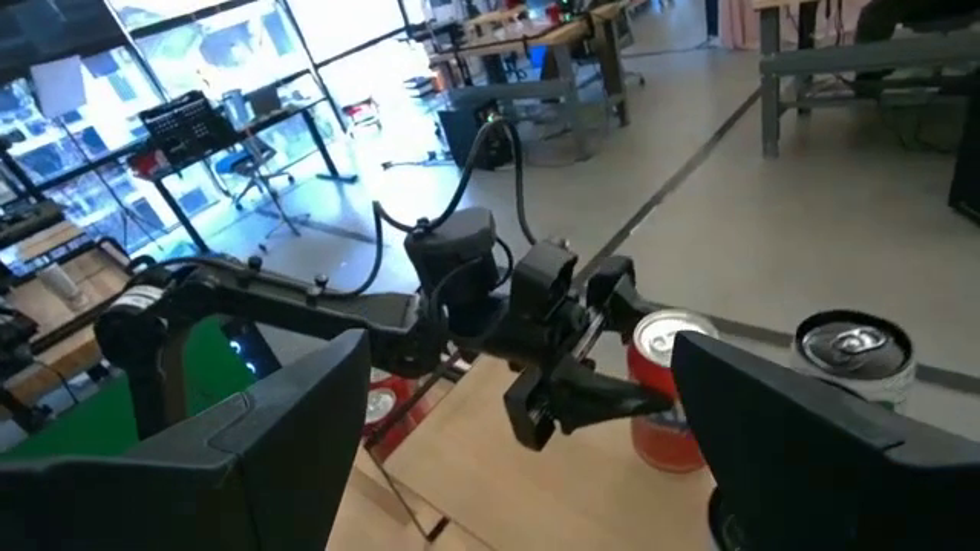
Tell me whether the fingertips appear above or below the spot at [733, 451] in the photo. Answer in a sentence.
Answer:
In the photo, the fingertips are above the spot at [733, 451].
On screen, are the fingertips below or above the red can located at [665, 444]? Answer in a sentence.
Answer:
The fingertips appear above the red can located at [665, 444] in the picture.
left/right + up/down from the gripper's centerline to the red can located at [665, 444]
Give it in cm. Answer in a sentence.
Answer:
Aiming the tool tip at the red can located at [665, 444] without moving forward requires 12.4 centimetres to the right and 19.9 centimetres down.
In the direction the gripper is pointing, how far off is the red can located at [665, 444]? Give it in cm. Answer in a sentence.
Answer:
The approach-axis offset between the TCP and the red can located at [665, 444] is 21.2 centimetres.
